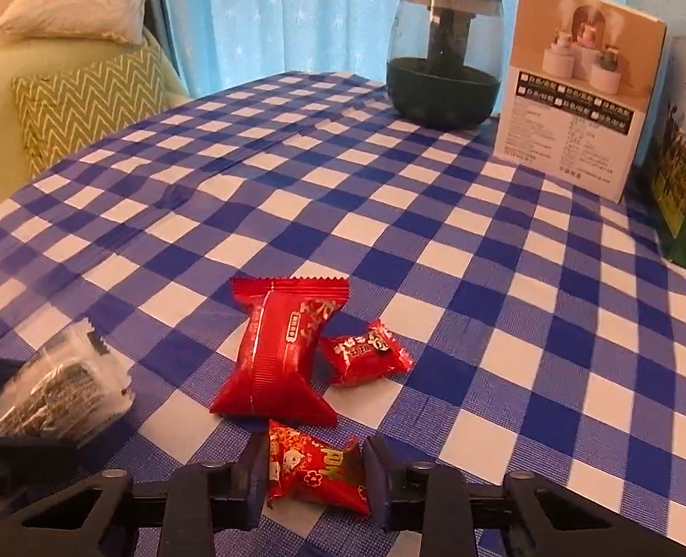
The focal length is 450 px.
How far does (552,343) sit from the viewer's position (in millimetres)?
217

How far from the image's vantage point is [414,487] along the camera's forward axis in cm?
9.1

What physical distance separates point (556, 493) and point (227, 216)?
263 millimetres

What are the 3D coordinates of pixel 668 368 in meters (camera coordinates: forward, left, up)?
(0.205, -0.186, -0.044)

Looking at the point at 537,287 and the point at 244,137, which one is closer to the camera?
the point at 537,287

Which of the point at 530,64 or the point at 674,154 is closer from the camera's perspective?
the point at 674,154

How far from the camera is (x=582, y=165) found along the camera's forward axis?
1.214ft

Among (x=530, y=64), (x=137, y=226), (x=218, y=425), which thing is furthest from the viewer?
(x=530, y=64)

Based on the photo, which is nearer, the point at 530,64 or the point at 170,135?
the point at 530,64

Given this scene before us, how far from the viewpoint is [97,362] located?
142 mm

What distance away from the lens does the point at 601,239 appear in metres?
0.301

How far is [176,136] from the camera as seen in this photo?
1.365 feet

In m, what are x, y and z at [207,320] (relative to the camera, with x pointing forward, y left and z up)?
(0.219, 0.068, -0.020)

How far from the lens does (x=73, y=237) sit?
276 millimetres

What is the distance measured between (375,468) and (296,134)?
36.7 cm

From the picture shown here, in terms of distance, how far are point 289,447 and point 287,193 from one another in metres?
0.222

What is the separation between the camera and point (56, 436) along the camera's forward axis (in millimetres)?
123

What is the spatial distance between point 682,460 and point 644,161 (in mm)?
355

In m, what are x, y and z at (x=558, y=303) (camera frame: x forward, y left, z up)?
(0.241, -0.125, -0.011)

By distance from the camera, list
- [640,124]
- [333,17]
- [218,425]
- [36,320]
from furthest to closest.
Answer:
[333,17], [640,124], [36,320], [218,425]

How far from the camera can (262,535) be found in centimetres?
13.7

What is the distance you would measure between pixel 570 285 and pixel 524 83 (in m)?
0.217

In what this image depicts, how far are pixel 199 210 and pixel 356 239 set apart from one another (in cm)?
11.2
